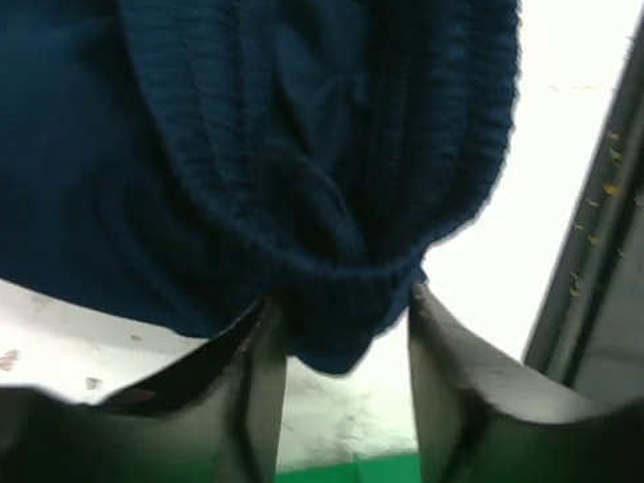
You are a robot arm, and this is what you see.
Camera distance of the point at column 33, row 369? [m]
Roughly 0.22 metres

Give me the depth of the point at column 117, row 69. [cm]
Roughly 14 centimetres

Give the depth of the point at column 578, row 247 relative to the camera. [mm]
Roughly 228 millimetres

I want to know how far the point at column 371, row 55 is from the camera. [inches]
Roughly 7 inches

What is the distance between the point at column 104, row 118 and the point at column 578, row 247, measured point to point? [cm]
Roughly 20 centimetres

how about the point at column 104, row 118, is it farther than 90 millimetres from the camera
Yes

